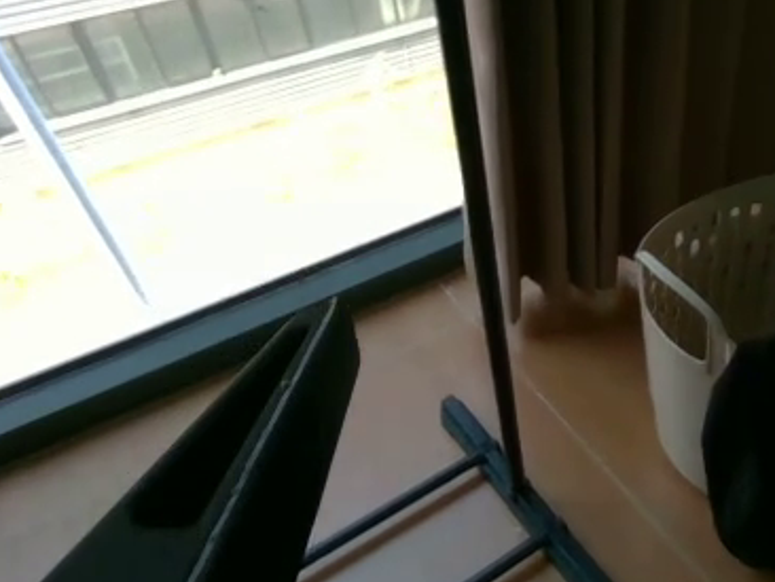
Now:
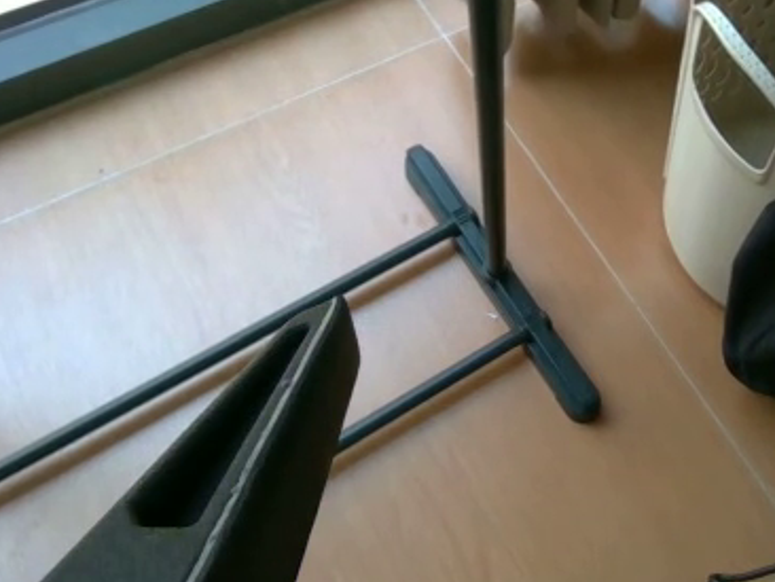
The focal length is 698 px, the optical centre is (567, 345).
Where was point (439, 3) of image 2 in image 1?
[466, 295]
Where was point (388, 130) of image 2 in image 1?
[427, 388]
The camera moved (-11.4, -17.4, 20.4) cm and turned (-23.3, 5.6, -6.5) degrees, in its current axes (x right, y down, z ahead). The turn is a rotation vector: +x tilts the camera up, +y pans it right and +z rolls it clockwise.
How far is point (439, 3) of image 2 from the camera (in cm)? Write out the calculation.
Match in image 1: (466, 295)
Lens distortion: small
With the camera's turn undone = (466, 295) rotated by (23.3, -5.6, 6.5) degrees = (402, -39)
Disparity in y = -39 - 3 = -42 px
Pixels from centre = -39 - 345 = -384 px
Depth = (focal length * move down - pixels from centre * move ahead) / disparity = (698 * (-17.4) - (-384) * 20.4) / (-42) = (-12145.2 - (-7833.6)) / (-42) = -4311.6 / (-42) = 102.7 cm
